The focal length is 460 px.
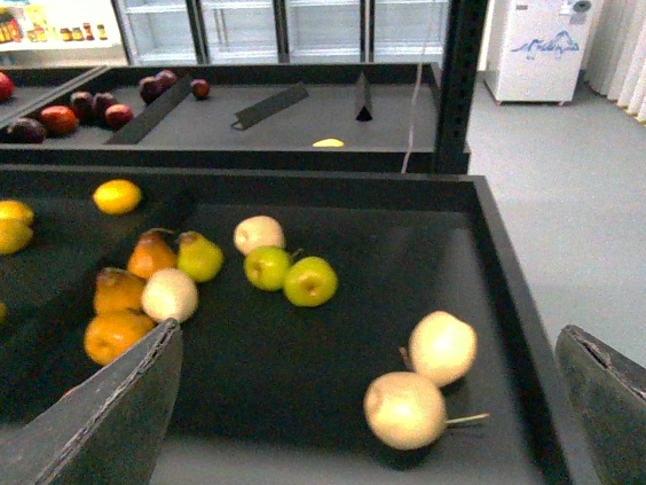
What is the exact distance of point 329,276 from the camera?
0.684 m

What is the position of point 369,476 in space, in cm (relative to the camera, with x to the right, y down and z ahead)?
(4.7, 23.9, 46.7)

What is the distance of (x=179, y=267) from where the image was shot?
2.437 ft

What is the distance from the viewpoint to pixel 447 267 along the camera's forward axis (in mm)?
770

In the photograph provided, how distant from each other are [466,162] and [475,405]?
0.501 m

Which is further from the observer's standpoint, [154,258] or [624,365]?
[154,258]

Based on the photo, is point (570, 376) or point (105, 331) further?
point (105, 331)

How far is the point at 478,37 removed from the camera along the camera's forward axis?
0.748m

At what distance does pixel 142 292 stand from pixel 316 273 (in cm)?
26.1

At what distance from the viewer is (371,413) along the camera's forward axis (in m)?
0.479

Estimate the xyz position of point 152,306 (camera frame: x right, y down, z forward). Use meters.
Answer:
(-0.242, 0.091, 0.653)

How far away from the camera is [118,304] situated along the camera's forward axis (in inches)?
26.05

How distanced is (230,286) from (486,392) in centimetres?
41.3

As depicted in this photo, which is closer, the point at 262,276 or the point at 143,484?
the point at 143,484

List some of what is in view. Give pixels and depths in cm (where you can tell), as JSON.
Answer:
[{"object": "black tray", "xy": [365, 232]}, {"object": "lemon", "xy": [2, 236], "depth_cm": 83.1}]

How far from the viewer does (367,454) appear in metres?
0.486

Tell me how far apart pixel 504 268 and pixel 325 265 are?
26.4 cm

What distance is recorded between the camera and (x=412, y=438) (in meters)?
0.457
